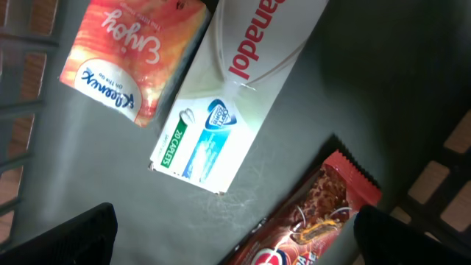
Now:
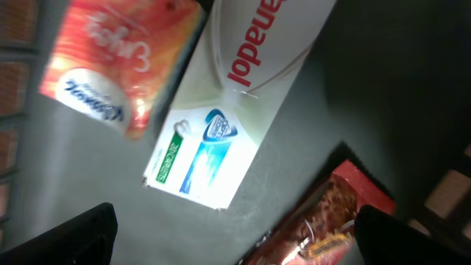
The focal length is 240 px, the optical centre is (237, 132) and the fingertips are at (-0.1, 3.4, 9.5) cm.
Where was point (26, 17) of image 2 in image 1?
[51, 16]
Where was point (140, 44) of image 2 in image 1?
[152, 39]
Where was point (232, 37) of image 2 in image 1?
[233, 34]
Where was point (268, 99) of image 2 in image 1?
[265, 91]
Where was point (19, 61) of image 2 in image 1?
[40, 52]
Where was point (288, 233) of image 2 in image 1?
[281, 219]
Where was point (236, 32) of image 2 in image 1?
[237, 30]
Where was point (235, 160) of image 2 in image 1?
[234, 147]
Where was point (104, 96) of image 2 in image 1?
[117, 84]
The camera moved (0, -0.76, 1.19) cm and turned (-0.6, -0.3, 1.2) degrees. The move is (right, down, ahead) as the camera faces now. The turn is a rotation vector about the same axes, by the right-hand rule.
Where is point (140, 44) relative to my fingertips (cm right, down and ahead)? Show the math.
Match in image 1: (152, 39)
Lens distortion: small, but there's too little parallax to triangulate reliably
Depth ≈ 10.3 cm
Right of the camera = (x - centre x) · depth / focal length = (140 - 237) · 10.3 / 240 = -4.2 cm
Down from the camera = (y - centre y) · depth / focal length = (44 - 132) · 10.3 / 240 = -3.8 cm
Offset = (right, down, depth) - fingertips = (-4.2, -3.8, 10.3) - (-0.1, 3.4, 9.5) = (-4.1, -7.2, 0.8) cm
Between the fingers? no
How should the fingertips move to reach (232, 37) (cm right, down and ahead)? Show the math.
Match in image 1: (233, 34)
Lens distortion: small
Without the rotation = (233, 34) rotated by (0.6, 0.3, -1.2) degrees = (232, 31)
Shift in y = 31 - 37 = -6 px, too small to triangulate
Depth ≈ 10.8 cm
Right of the camera = (x - centre x) · depth / focal length = (232 - 237) · 10.8 / 240 = -0.2 cm
Down from the camera = (y - centre y) · depth / focal length = (37 - 132) · 10.8 / 240 = -4.3 cm
Offset = (right, down, depth) - fingertips = (-0.2, -4.3, 10.8) - (-0.1, 3.4, 9.5) = (-0.1, -7.7, 1.3) cm
Between the fingers? no
